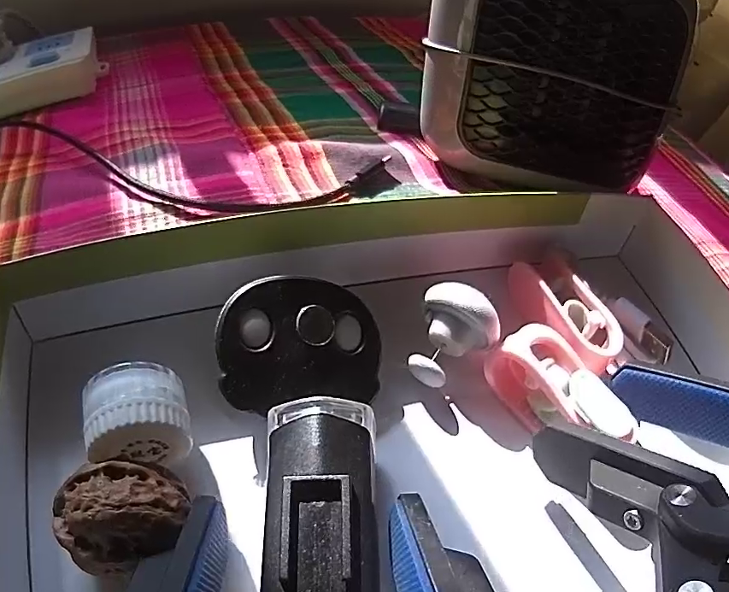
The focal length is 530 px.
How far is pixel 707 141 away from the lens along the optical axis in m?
0.675

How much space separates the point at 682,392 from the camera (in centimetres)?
13.3

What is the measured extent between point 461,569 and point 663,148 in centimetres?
37.1

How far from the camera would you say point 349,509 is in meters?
0.105

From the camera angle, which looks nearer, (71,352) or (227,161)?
(71,352)

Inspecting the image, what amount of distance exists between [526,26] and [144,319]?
7.10 inches

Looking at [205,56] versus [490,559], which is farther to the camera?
[205,56]

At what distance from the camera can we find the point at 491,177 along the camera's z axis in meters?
0.237

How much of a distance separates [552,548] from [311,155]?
0.189 metres

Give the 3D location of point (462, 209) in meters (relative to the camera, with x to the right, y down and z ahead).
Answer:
(0.033, -0.029, 0.173)

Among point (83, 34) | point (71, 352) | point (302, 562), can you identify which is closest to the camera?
point (302, 562)

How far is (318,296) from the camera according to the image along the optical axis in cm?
14.4

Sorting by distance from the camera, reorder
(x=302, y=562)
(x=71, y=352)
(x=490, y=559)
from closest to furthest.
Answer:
(x=302, y=562) < (x=490, y=559) < (x=71, y=352)

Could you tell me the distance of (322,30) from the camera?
1.260ft

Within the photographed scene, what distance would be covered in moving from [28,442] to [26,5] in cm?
42.5

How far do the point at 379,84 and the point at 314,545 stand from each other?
285mm

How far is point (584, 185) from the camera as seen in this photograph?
0.231m

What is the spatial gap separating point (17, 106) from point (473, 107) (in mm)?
256

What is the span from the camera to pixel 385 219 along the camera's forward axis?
16.4 cm

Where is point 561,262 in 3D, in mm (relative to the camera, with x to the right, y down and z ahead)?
(72, -14, 183)

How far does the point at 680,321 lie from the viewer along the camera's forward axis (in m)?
0.189

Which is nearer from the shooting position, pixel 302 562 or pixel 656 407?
pixel 302 562

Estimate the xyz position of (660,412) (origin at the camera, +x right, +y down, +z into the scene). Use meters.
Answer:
(0.092, 0.032, 0.141)
